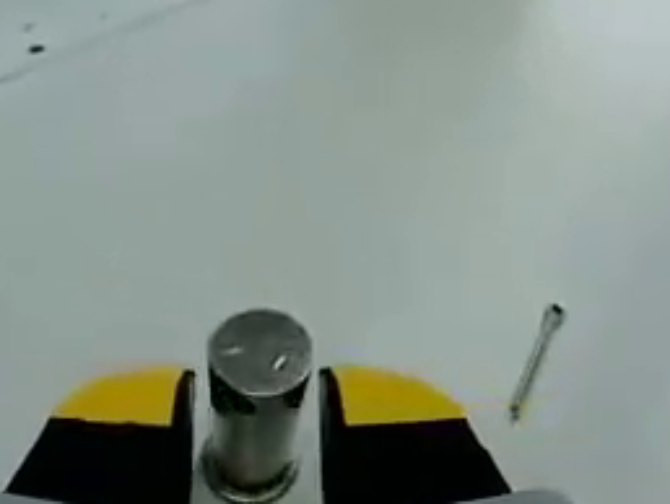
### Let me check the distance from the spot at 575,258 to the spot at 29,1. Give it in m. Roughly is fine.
Roughly 0.38 meters

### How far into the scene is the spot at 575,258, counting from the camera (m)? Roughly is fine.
Roughly 0.22 meters

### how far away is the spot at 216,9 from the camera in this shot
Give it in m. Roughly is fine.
Roughly 0.34 meters

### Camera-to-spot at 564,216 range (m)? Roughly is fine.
Roughly 0.24 meters

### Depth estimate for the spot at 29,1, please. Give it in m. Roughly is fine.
Roughly 0.32 meters

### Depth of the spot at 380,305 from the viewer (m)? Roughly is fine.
Roughly 0.19 meters

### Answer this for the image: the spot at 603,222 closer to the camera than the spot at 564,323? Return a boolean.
False

